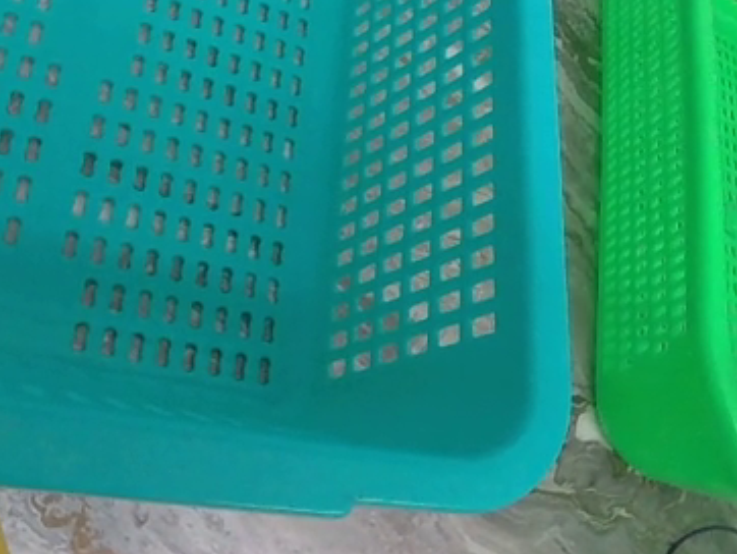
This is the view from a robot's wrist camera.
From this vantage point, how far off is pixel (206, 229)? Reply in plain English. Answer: It's 0.292 m away.
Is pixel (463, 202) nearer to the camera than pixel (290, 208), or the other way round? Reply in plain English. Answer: Pixel (463, 202) is in front.
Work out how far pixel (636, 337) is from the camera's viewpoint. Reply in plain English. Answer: Close to 0.313 m.
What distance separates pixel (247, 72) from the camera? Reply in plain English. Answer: I'd estimate 0.318 m.
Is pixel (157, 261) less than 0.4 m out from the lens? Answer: yes
